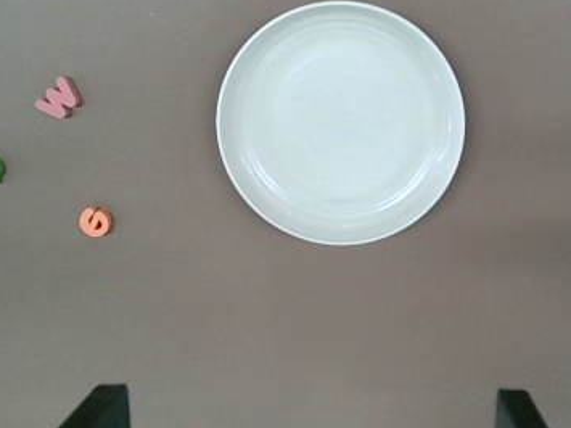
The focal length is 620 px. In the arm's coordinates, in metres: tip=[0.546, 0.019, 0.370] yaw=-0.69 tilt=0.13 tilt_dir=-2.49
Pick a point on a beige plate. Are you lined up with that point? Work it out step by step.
Beige plate: pixel (341, 121)
Going straight down, the gripper lands at: (354, 141)
Error right in the image ≈ -0.010 m
Error up in the image ≈ 0.017 m
Image right, in the arm's axes = (cos(yaw), sin(yaw)) = (cos(-0.69), sin(-0.69)) = (0.771, -0.637)
Image up, in the arm's axes = (-sin(yaw), cos(yaw)) = (0.637, 0.771)
Move = error right × image right + error up × image up = -0.010 × (0.771, -0.637) + 0.017 × (0.637, 0.771) = (0.003, 0.019) m
New position = tip + move = (0.546, 0.019) + (0.003, 0.019) = (0.549, 0.038) m
Distance to move = √(0.003² + 0.019²) = 0.019 m
Lined up (within 0.02 m)? 0.019 < 0.02, so yes
